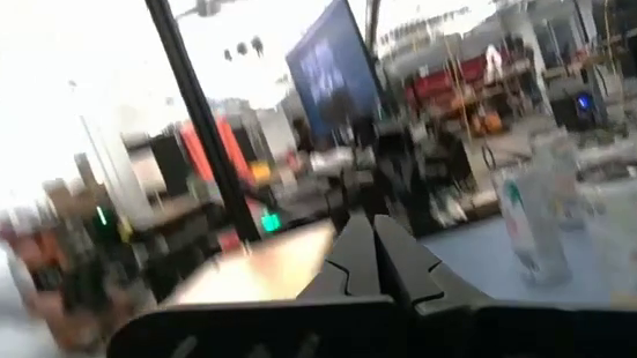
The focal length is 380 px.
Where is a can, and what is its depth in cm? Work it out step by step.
Position in the image: (553, 143)
Opposite edges: (552, 130), (560, 227)
Apparent span = sqrt((560 - 552)^2 + (227 - 130)^2) = 97 px
Actual span ≈ 15.5 cm
Distance from the camera = focal length * actual span / apparent span = 380 * 15.5 / 97 = 60.7 cm
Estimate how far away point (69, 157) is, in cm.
332.1
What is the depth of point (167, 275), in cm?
84.6
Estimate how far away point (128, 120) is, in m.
3.54
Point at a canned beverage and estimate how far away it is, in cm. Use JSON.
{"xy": [616, 187], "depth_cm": 30.6}
